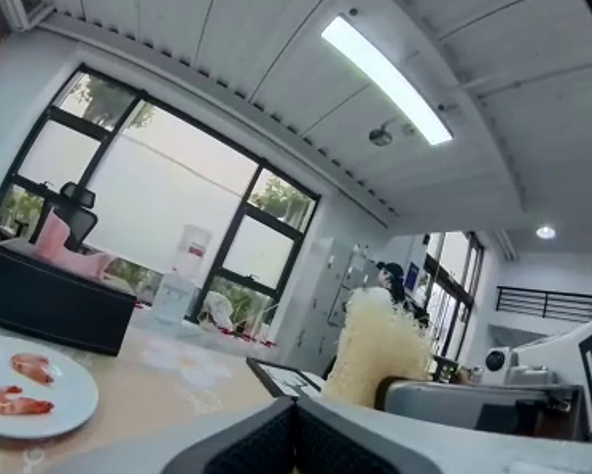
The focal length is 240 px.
Q: What's the distance between point (x=272, y=148) and point (x=116, y=139) in feet? Roughly is fine. Say it as you would aloud.
A: Six feet
Q: Is point (x=78, y=382) less than 0.3 feet away from where the picture was taken?
A: No
Q: Please tell me the depth of point (x=116, y=139) as seen from the camera. (in feet) Roughly is fine. Say it as you would aloud.
A: Seven feet
Q: what depth is point (x=272, y=148) at
(in feet) Roughly is fine. Say it as you would aloud.
A: Ten feet
Q: Camera-to-point (x=428, y=269) range in feet? Roughly is fine. Say it as you would aloud.
A: Thirteen feet
Q: How big is the depth gap between point (x=381, y=205) and point (x=293, y=85) in feet? Roughly is fine. Say it as you would aloud.
A: Four feet
Q: Camera-to-point (x=401, y=126) range in feet? Roughly is fine. Say it as you would aloud.
A: Seven feet
Q: Q: distance between point (x=78, y=382) and point (x=401, y=126) in feet? Roughly is fine. Say it as you would aloud.
A: Nine feet
